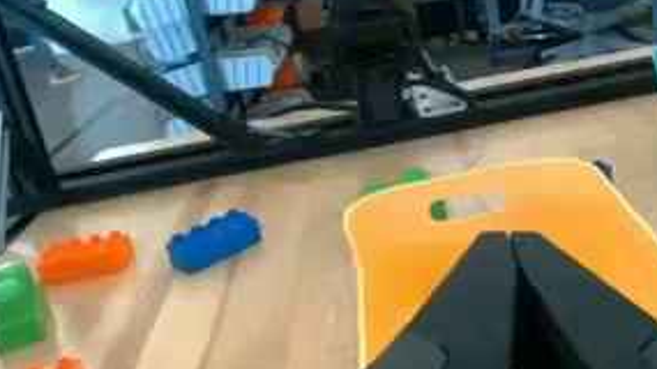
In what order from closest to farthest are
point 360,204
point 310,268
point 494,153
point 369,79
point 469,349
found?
point 469,349
point 360,204
point 310,268
point 494,153
point 369,79

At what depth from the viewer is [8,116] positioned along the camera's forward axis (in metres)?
0.742

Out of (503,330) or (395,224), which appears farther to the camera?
(395,224)

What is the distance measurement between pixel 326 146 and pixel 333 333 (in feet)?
1.060

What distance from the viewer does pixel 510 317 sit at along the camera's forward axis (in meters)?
0.076

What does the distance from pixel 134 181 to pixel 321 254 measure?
29.2cm

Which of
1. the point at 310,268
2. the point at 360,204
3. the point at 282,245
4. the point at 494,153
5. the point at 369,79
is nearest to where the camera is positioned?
the point at 360,204

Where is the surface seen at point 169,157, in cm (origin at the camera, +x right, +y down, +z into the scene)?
(-16.0, -2.9, 80.1)

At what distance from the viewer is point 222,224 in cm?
57.7

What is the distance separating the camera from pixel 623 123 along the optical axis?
0.646m

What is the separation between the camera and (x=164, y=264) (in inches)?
23.21

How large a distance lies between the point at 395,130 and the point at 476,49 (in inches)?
132.34

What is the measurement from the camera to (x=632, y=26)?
3.623 m

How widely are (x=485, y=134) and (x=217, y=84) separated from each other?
2246 mm

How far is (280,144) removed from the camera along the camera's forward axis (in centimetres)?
74.5

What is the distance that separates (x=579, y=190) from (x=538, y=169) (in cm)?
2.6

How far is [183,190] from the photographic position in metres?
0.742

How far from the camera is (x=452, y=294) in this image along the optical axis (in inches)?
3.24

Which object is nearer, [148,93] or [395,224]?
[395,224]

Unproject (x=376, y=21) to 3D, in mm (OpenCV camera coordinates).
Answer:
(47, -154, 695)

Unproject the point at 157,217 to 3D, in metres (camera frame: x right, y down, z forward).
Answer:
(-0.147, 0.028, 0.689)

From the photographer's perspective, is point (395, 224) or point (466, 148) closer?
point (395, 224)

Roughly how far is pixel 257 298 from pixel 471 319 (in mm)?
437
